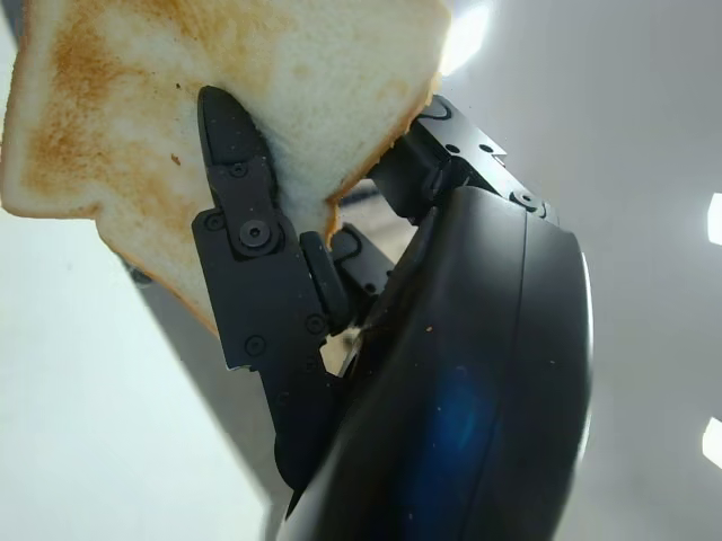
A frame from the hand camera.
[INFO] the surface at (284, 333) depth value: 75 mm
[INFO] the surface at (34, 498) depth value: 297 mm
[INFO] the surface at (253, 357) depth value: 73 mm
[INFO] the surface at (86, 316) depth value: 393 mm
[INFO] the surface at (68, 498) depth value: 320 mm
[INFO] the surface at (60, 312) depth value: 371 mm
